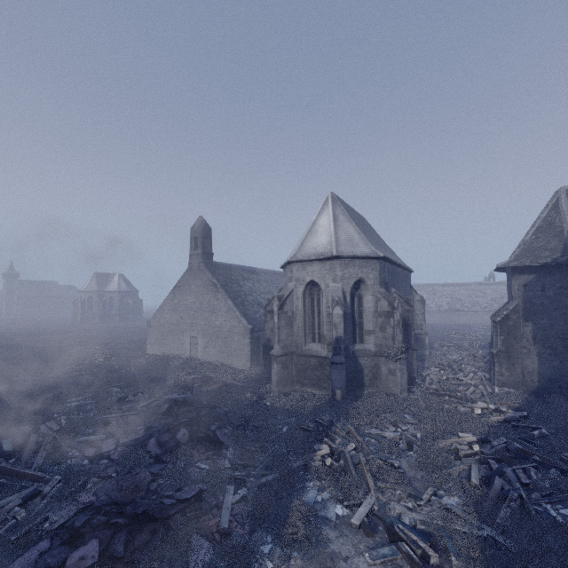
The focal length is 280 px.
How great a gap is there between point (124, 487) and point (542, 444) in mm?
13296

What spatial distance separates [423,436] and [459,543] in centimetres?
508

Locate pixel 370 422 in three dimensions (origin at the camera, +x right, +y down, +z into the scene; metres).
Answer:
(3.54, 5.65, 11.62)

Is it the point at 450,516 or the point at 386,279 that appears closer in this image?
the point at 450,516

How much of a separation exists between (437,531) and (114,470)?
8.83 metres

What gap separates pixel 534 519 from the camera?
646 centimetres

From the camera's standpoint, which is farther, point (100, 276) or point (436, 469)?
point (100, 276)

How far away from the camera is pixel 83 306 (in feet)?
215

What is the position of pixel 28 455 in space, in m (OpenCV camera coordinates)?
(-8.12, 5.47, 9.04)

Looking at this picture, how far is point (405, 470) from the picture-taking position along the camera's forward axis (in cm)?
876

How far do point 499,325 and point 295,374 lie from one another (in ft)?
40.2

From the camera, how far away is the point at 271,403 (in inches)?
556

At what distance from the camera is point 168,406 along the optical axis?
12812 millimetres

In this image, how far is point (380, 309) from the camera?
15.5 meters

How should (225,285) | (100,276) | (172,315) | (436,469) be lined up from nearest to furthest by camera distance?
(436,469), (225,285), (172,315), (100,276)

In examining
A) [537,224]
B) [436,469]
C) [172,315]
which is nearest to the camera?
[436,469]

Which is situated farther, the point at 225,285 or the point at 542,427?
the point at 225,285

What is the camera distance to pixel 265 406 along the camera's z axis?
13758mm

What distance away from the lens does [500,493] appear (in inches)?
286

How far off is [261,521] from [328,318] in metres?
9.73

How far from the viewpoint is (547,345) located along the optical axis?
15.0 meters

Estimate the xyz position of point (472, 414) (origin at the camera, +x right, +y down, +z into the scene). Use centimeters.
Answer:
(808, 557, 1216)

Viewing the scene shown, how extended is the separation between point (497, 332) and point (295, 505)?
15878 mm
